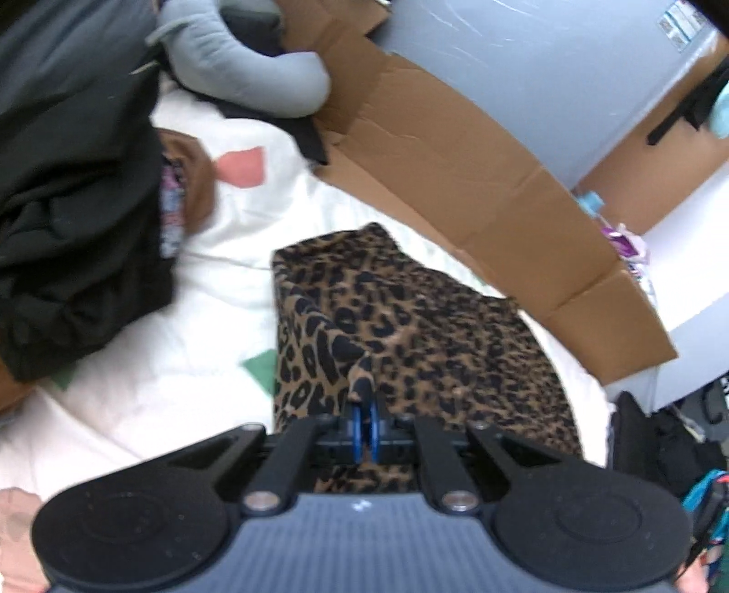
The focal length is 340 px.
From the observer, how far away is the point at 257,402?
0.278m

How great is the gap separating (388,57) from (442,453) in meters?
0.546

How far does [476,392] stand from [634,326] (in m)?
0.345

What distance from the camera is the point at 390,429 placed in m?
0.106

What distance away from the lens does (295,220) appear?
38.5 cm

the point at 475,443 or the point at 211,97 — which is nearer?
the point at 475,443

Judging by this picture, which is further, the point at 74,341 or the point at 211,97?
the point at 211,97

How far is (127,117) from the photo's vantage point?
0.183 metres

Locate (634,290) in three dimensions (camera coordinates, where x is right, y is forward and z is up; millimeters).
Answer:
(429, 394, 49)

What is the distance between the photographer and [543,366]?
18.33 inches

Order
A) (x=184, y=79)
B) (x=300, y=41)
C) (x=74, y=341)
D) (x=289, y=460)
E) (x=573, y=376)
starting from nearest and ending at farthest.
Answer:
(x=289, y=460), (x=74, y=341), (x=184, y=79), (x=300, y=41), (x=573, y=376)

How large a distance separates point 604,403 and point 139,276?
0.741 m

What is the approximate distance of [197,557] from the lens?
4.1 centimetres

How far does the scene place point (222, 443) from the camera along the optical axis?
84mm

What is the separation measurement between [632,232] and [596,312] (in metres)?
0.359

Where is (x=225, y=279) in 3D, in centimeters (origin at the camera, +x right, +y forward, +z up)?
(-13.1, 31.0, 4.2)

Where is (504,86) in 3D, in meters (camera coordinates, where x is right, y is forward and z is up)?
(0.217, 0.381, 0.353)

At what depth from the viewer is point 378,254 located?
0.389 metres

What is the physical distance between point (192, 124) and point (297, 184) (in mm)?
155

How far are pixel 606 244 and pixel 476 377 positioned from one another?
31.6cm

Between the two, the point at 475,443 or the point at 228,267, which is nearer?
the point at 475,443

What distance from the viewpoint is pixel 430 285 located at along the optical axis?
0.410m

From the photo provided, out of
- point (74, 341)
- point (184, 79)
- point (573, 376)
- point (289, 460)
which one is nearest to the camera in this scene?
point (289, 460)
